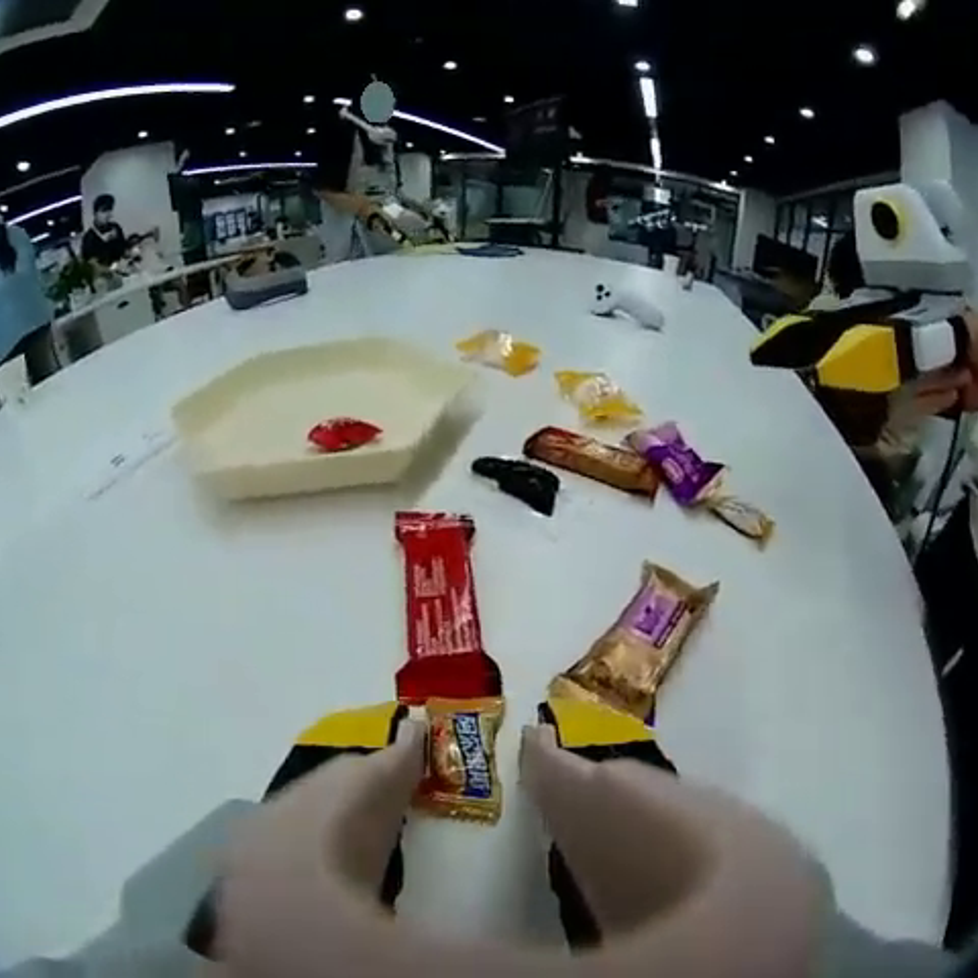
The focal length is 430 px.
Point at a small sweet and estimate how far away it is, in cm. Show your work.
Location: (618, 467)
Opposite edges: (529, 436), (658, 481)
Span in the image = √((658 - 529)² + (481 - 436)²) = 137 px
Physical span ≈ 8.5 cm
Distance = focal length × physical span / span in the image = 430 × 8.5 / 137 = 26.7 cm
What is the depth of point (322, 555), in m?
0.207
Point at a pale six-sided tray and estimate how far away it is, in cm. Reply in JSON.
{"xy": [247, 422], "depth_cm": 30.9}
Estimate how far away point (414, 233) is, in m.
1.302
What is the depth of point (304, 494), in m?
0.245
